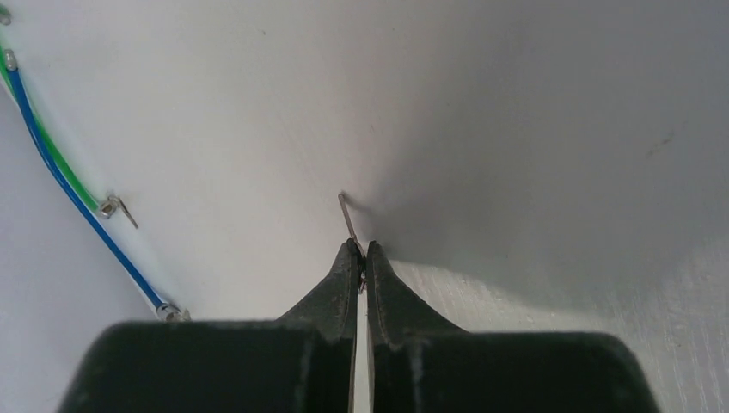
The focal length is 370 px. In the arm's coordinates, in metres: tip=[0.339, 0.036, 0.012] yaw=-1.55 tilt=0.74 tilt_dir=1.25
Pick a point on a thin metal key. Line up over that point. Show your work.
Thin metal key: at (347, 217)
Going straight down, the gripper lands at: (374, 240)
Gap right in the image ~ -0.013 m
Gap up in the image ~ 0.007 m
Image right, in the arm's axes = (cos(yaw), sin(yaw)) = (cos(-1.55), sin(-1.55)) = (0.021, -1.000)
Image up, in the arm's axes = (-sin(yaw), cos(yaw)) = (1.000, 0.021)
Move = gap right * image right + gap up * image up = -0.013 * (0.021, -1.000) + 0.007 * (1.000, 0.021) = (0.007, 0.013) m
Target = tip + move = (0.339, 0.036) + (0.007, 0.013) = (0.346, 0.049) m
Length of the move = sqrt(0.007**2 + 0.013**2) = 0.015 m
Lined up to begin with (within 0.02 m)? 0.015 < 0.02, so yes
